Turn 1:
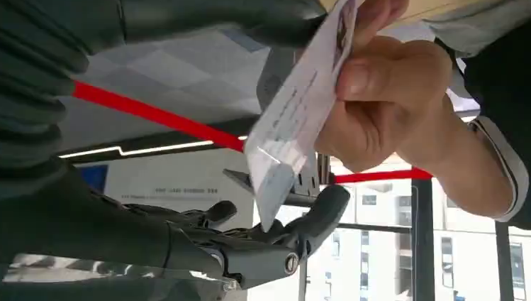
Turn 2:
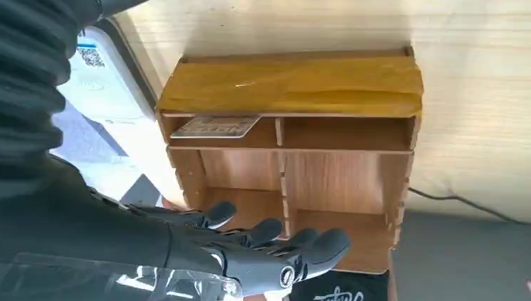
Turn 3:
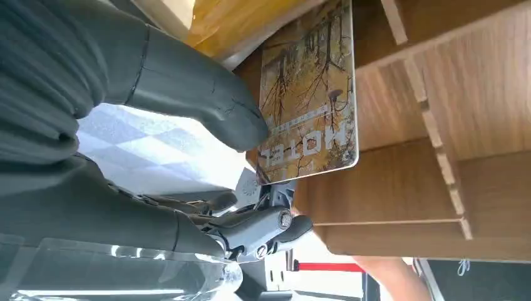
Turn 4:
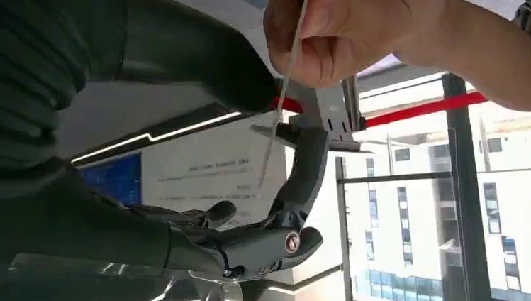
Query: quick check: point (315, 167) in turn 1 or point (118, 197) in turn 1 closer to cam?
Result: point (315, 167) in turn 1
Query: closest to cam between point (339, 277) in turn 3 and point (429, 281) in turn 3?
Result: point (429, 281) in turn 3
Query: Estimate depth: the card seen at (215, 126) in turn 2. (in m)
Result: roughly 0.23 m
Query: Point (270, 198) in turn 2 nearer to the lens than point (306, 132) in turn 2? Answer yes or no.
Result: no
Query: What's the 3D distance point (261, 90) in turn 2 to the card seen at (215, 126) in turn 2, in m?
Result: roughly 0.05 m
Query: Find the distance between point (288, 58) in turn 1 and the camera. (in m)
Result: roughly 1.33 m
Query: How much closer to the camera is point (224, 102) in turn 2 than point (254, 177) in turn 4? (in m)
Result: 3.14 m
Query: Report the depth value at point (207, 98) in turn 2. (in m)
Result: roughly 0.25 m
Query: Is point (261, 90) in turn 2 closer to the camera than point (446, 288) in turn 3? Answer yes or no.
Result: yes
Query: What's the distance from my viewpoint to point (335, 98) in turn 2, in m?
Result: roughly 0.23 m
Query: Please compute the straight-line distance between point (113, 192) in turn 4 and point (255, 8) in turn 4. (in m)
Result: roughly 4.76 m
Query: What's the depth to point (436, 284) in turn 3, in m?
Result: roughly 0.73 m
